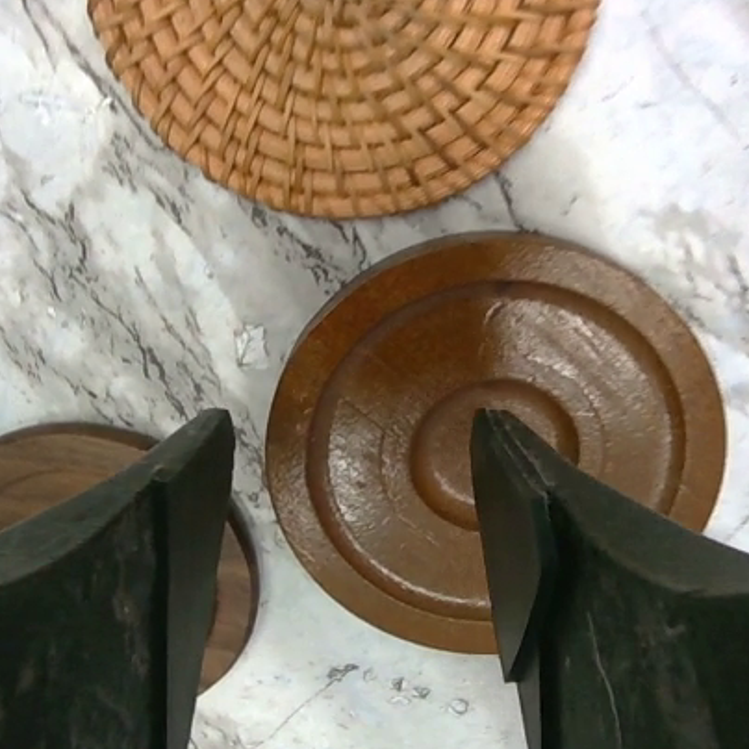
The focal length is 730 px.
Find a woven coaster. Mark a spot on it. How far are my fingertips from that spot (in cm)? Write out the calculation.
Where the fingertips would meet: at (352, 421), depth ≈ 14.9 cm
Woven coaster: at (347, 49), depth ≈ 15.1 cm
Forward = object depth - fingertip depth = 15.1 - 14.9 = 0.2 cm
Right of the fingertips ≈ -0.1 cm
Down from the fingertips ≈ -7.7 cm
Straight-line distance = √(forward² + right² + down²) = √(0.2² + (-0.1)² + (-7.7)²) = 7.7 cm
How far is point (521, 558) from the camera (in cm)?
10.2
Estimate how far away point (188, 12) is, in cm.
15.0
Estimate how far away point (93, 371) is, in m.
0.180
